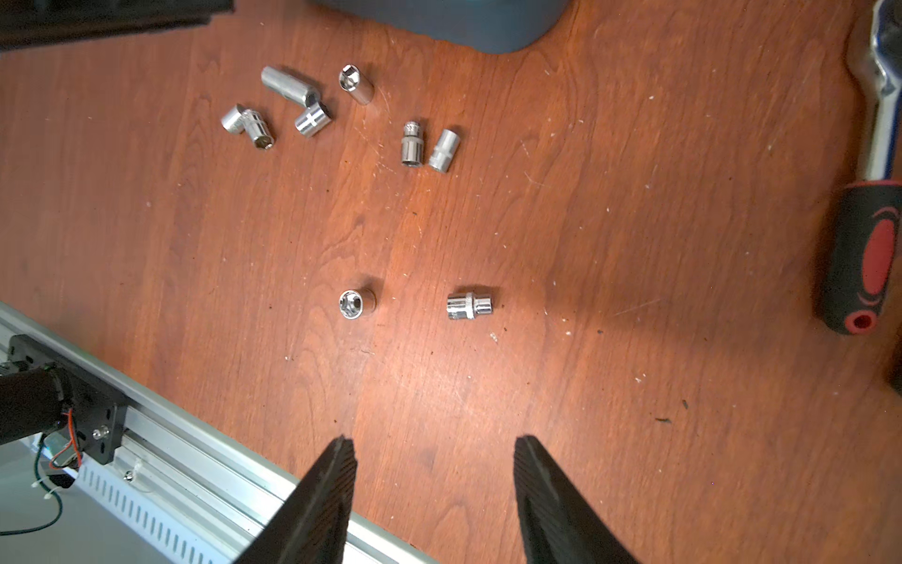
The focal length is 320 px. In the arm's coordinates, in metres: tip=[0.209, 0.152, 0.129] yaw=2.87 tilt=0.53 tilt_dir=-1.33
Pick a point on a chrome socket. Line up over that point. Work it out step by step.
Chrome socket: pixel (468, 304)
Going straight down, the gripper lands at: (491, 359)
Gap right in the image ≈ -0.013 m
Gap up in the image ≈ 0.036 m
Image right, in the arm's axes = (cos(yaw), sin(yaw)) = (cos(2.87), sin(2.87)) = (-0.963, 0.268)
Image up, in the arm's axes = (-sin(yaw), cos(yaw)) = (-0.268, -0.963)
Move = gap right × image right + gap up × image up = -0.013 × (-0.963, 0.268) + 0.036 × (-0.268, -0.963) = (0.003, -0.038) m
Goal = tip + move = (0.209, 0.152) + (0.003, -0.038) = (0.212, 0.114) m
Length of the move = √(0.003² + (-0.038)²) = 0.038 m
Lined up already (within 0.02 m)? 0.038 ≥ 0.02, so no
